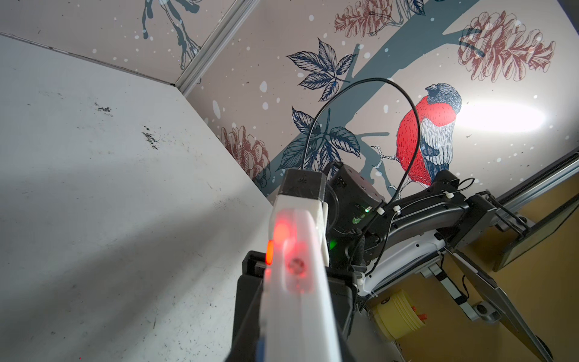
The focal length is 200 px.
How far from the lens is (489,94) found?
0.586 meters

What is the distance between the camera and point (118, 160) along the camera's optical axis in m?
0.363

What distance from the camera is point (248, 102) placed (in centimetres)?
74.8

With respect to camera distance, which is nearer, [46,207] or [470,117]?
[46,207]

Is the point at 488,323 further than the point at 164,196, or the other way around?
the point at 488,323

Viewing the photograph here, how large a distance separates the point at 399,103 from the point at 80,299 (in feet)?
2.579

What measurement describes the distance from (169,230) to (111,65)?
49.5 cm

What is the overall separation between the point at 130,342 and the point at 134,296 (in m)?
0.047

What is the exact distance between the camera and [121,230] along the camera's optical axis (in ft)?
0.969

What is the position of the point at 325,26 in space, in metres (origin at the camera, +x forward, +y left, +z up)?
(0.645, -0.118, 0.444)

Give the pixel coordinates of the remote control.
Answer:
(298, 238)

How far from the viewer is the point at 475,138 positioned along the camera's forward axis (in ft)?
2.029

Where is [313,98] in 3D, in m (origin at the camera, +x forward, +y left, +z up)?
(0.693, -0.084, 0.247)

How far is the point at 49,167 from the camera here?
0.275m

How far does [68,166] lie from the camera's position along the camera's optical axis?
29.5 cm

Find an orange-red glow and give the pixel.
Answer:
(280, 233)

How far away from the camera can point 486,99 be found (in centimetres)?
59.0

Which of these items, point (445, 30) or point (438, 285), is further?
point (438, 285)

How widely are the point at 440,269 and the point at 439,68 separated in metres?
0.617
